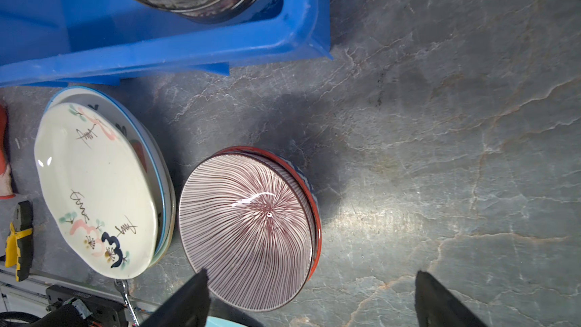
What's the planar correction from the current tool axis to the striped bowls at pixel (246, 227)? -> Left 0.058 meters, down 0.063 meters.
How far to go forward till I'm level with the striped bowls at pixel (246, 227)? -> 0.099 meters.
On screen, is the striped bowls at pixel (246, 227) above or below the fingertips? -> Above.
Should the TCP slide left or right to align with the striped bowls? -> Left.
